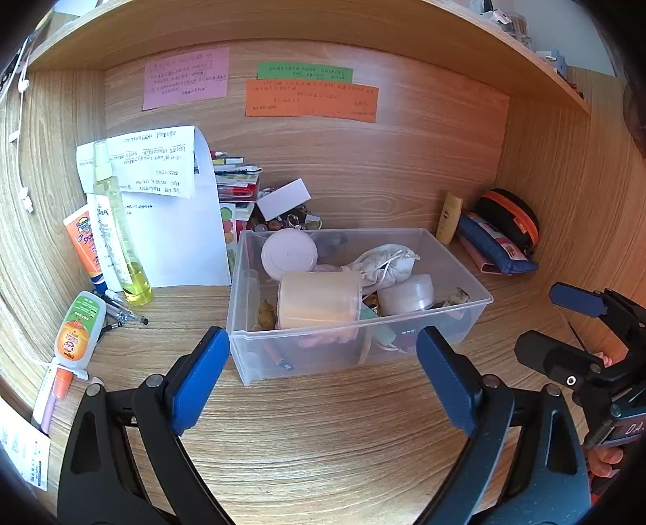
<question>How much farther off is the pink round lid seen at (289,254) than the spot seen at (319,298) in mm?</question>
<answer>About 68 millimetres further away.</answer>
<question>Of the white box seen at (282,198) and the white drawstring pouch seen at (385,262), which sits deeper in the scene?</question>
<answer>The white box lies farther out.</answer>
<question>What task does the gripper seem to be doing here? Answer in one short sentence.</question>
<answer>It seems to be handling or sorting items around a clear plastic bin on a wooden shelf.</answer>
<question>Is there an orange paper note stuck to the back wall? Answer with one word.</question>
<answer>Yes</answer>
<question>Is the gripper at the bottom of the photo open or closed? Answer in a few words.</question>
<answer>It is open.</answer>
